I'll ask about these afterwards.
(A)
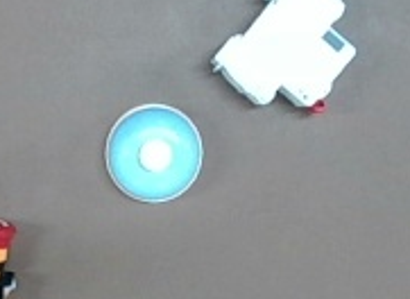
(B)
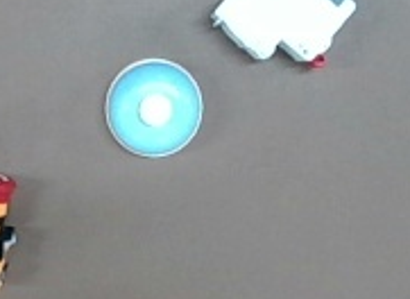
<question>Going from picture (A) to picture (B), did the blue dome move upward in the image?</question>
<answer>Yes</answer>
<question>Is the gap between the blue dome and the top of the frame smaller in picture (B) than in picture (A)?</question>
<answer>Yes</answer>
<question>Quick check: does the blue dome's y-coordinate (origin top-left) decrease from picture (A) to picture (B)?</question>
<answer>Yes</answer>
